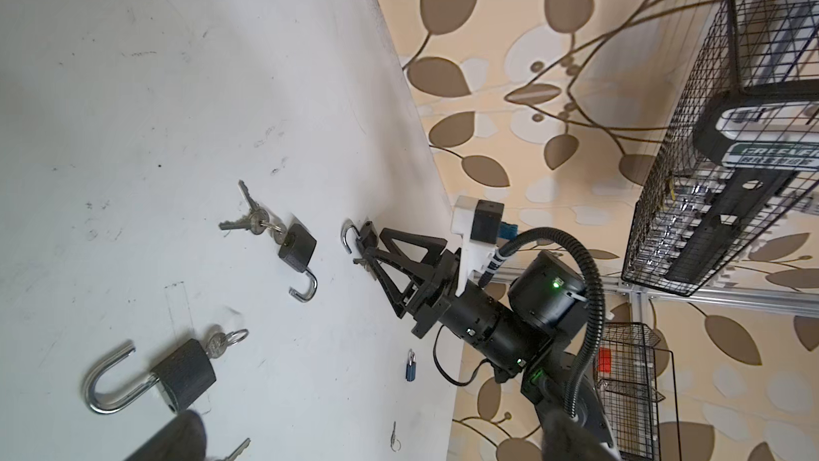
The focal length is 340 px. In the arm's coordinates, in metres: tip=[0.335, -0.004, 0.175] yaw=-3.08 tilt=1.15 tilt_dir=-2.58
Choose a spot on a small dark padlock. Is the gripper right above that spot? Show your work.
Small dark padlock: at (297, 248)
Going straight down, the gripper lands at: (77, 347)
Offset right in the image ≈ 0.146 m
Offset up in the image ≈ 0.041 m
Image right, in the arm's axes = (cos(yaw), sin(yaw)) = (cos(-3.08), sin(-3.08)) = (-0.998, -0.062)
Image up, in the arm's axes = (-sin(yaw), cos(yaw)) = (0.062, -0.998)
Move = offset right × image right + offset up × image up = 0.146 × (-0.998, -0.062) + 0.041 × (0.062, -0.998) = (-0.143, -0.050) m
Goal = tip + move = (0.335, -0.004) + (-0.143, -0.050) = (0.192, -0.054) m
Distance to move = √((-0.143)² + (-0.050)²) = 0.151 m
Lined up (within 0.02 m)? 0.151 ≥ 0.02, so no
